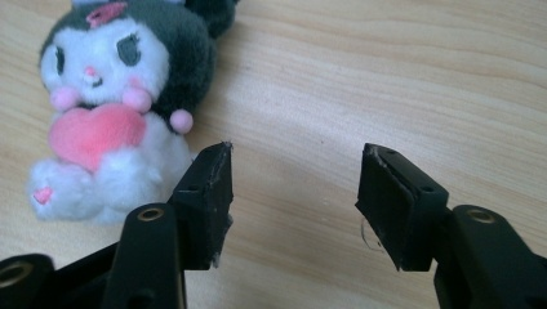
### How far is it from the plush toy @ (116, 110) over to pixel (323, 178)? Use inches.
Straight line: 3.9 inches.

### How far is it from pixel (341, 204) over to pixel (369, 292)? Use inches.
Straight line: 1.8 inches.

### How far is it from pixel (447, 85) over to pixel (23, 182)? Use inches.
Straight line: 9.3 inches.

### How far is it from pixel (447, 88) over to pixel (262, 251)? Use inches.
Straight line: 5.6 inches.

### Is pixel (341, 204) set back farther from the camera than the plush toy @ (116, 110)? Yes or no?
yes

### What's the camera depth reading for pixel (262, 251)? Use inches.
Approximately 5.4 inches.

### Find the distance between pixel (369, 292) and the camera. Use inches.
5.4 inches from the camera.

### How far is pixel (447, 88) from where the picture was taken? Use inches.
Around 6.5 inches.

